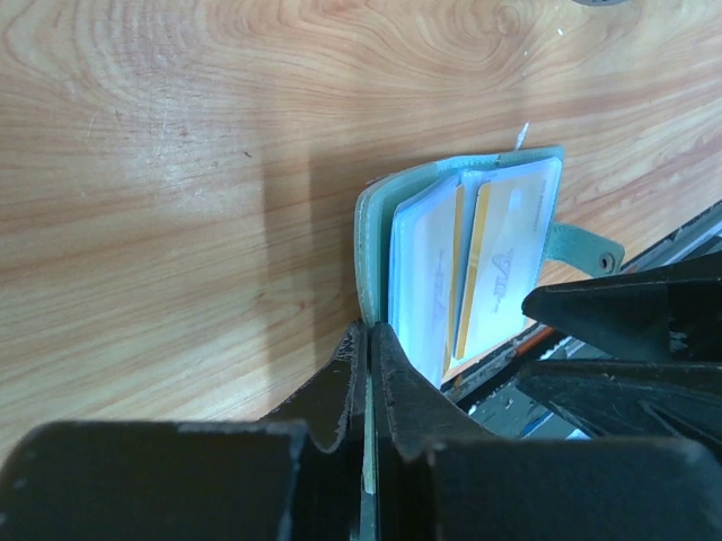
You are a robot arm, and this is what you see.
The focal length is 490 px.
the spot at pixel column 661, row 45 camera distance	27.2 cm
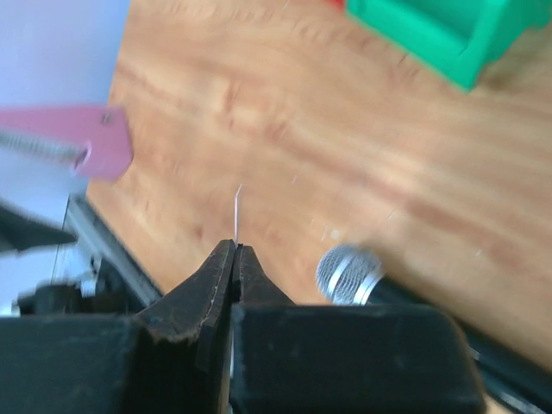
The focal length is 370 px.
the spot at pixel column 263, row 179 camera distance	39.9 cm
